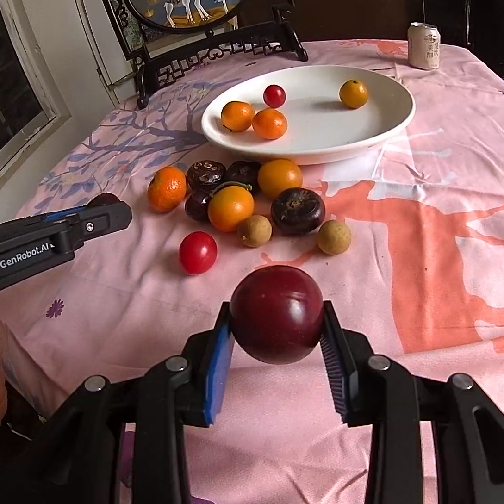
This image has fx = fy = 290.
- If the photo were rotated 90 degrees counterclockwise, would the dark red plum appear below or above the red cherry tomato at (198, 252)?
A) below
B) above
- B
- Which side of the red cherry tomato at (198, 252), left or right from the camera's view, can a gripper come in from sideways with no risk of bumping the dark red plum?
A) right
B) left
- B
